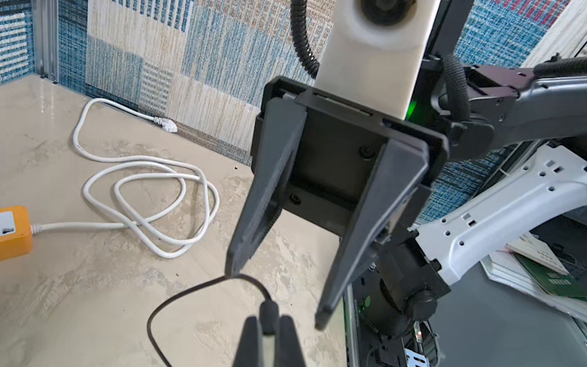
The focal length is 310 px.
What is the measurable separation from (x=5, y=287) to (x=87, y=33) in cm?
51.5

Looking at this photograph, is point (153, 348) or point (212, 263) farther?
point (212, 263)

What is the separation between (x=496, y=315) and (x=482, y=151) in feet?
1.687

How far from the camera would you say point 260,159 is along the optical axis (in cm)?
14.4

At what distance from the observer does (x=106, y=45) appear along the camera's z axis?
0.626m

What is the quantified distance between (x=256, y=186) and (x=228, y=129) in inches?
23.22

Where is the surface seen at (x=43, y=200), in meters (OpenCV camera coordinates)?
(-0.351, 0.022, 0.415)

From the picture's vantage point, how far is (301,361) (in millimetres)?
79

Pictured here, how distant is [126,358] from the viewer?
333mm

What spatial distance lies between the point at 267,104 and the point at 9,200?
442mm

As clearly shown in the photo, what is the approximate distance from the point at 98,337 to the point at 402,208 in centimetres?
35.3

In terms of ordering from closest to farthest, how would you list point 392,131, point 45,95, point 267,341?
point 267,341 < point 392,131 < point 45,95

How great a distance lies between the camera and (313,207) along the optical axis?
181mm

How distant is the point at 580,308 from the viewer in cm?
74.8

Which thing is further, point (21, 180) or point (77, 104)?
point (77, 104)

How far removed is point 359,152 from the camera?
0.160m

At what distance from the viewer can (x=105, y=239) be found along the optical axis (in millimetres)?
415

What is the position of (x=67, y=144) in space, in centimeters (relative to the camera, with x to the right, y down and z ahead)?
(-39.0, -6.3, 50.6)

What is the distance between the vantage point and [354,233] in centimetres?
12.8

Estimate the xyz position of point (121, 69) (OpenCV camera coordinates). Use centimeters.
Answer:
(-38.5, -23.9, 65.1)

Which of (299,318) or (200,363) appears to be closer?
(200,363)

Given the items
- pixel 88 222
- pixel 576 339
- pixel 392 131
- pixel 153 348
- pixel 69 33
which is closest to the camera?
pixel 392 131

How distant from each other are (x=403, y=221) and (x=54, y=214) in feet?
1.504
